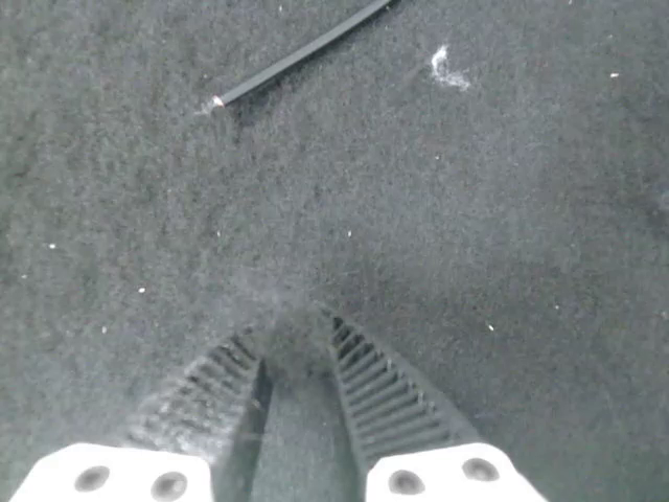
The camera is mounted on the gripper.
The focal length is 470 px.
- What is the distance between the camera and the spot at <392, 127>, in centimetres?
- 13.3 centimetres
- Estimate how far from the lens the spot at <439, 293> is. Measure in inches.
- 5.1 inches
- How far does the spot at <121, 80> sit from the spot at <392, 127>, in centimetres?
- 8.1 centimetres
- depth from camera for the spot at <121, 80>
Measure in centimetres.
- 14.1 centimetres
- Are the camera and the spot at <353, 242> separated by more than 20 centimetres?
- No
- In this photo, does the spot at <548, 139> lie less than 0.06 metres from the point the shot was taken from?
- No
